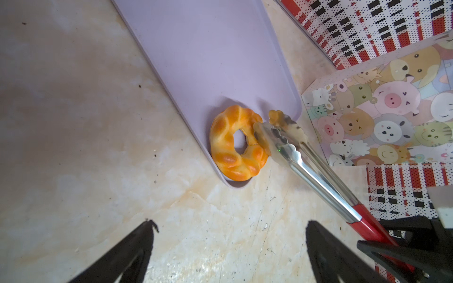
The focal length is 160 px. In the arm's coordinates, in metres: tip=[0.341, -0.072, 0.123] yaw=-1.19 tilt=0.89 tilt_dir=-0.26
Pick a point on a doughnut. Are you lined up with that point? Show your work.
Doughnut: at (239, 166)
Spot straight below the gripper: (169, 204)
Gap right in the image ~ 0.081 m
Gap up in the image ~ 0.042 m
Image right, in the arm's axes = (cos(yaw), sin(yaw)) = (cos(-1.19), sin(-1.19)) = (0.372, -0.928)
Image up, in the arm's axes = (-sin(yaw), cos(yaw)) = (0.928, 0.372)
Move = gap right * image right + gap up * image up = 0.081 * (0.372, -0.928) + 0.042 * (0.928, 0.372) = (0.069, -0.060) m
Target = tip + move = (0.341, -0.072) + (0.069, -0.060) = (0.410, -0.132) m
Distance to move = sqrt(0.069**2 + (-0.060)**2) = 0.091 m
Lined up (within 0.02 m)? 0.091 >= 0.02, so no
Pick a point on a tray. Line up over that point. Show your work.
Tray: at (208, 43)
Spot straight below the gripper: (169, 204)
Gap right in the image ~ 0.041 m
Gap up in the image ~ 0.215 m
Image right, in the arm's axes = (cos(yaw), sin(yaw)) = (cos(-1.19), sin(-1.19)) = (0.372, -0.928)
Image up, in the arm's axes = (-sin(yaw), cos(yaw)) = (0.928, 0.372)
Move = gap right * image right + gap up * image up = 0.041 * (0.372, -0.928) + 0.215 * (0.928, 0.372) = (0.215, 0.042) m
Target = tip + move = (0.341, -0.072) + (0.215, 0.042) = (0.556, -0.030) m
Distance to move = sqrt(0.215**2 + 0.042**2) = 0.219 m
Lined up before moving (within 0.02 m)? 0.219 >= 0.02, so no
